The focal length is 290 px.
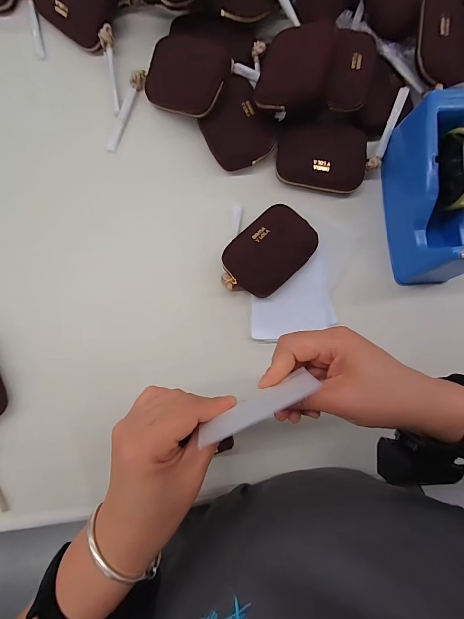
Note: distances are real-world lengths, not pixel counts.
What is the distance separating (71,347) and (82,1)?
0.476 metres

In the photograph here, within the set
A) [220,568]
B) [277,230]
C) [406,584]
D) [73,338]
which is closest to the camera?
[406,584]

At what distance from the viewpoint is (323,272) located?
1.249 ft

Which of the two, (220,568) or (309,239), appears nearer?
(220,568)

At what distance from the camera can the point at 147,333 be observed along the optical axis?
56.4 cm

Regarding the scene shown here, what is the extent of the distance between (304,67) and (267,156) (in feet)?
0.320

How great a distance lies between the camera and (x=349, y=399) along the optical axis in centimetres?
20.9

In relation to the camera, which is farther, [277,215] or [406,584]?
[277,215]

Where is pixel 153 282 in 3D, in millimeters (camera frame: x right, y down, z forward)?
(-154, -53, 575)

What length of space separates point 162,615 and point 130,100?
0.552m

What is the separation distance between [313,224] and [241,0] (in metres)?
0.308

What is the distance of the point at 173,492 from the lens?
0.193 m

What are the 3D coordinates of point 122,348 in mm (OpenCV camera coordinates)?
(-198, 70, 534)

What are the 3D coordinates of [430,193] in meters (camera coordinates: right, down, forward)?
(0.221, -0.129, 0.328)

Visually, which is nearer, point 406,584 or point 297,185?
point 406,584

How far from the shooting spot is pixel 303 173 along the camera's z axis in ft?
1.279

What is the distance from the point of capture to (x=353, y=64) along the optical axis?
0.366 m

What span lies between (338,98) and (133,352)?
499 millimetres

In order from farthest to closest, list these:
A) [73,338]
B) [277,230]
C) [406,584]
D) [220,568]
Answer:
[73,338]
[277,230]
[220,568]
[406,584]

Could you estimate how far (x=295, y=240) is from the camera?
1.220 ft

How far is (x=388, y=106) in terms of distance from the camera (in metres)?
0.392

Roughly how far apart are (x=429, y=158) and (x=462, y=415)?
0.912ft

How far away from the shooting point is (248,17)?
394 mm
